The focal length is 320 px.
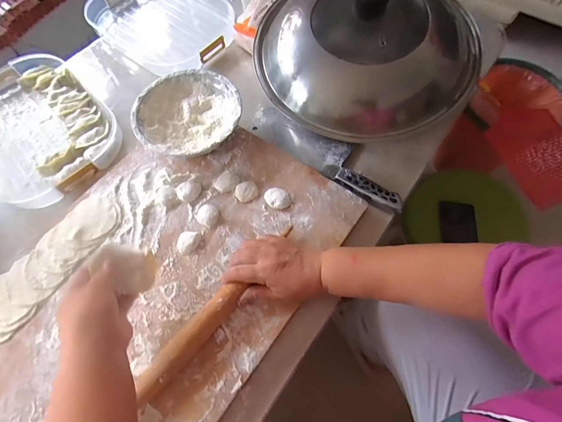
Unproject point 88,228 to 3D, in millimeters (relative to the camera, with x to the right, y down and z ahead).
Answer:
(-275, 25, 453)

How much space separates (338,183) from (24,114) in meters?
0.574

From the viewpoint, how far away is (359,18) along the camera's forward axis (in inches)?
16.11

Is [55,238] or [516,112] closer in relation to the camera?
[55,238]

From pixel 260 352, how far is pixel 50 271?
0.304 m

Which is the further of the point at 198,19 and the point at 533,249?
the point at 198,19

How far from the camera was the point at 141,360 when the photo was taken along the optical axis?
383 mm

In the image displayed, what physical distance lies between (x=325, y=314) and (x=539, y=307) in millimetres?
229

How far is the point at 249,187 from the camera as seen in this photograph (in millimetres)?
472

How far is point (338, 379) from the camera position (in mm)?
778

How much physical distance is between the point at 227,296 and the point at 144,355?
124 mm

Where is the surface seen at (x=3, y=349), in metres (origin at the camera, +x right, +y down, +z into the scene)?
(-0.344, 0.171, 0.392)

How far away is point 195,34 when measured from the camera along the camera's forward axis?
66.9cm

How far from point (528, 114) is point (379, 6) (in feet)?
1.177

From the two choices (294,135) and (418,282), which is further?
(294,135)

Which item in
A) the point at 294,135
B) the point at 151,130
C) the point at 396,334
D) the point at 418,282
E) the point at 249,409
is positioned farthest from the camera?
the point at 294,135

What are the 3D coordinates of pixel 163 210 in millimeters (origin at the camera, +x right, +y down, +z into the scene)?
(-173, -1, 466)

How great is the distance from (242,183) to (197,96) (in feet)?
0.574

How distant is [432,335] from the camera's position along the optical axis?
0.402 meters

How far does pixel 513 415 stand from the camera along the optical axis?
8.45 inches

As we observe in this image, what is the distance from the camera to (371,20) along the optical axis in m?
0.402

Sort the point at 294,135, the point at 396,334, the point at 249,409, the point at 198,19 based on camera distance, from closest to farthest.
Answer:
the point at 249,409 < the point at 396,334 < the point at 294,135 < the point at 198,19

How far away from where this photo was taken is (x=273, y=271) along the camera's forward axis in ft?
1.220
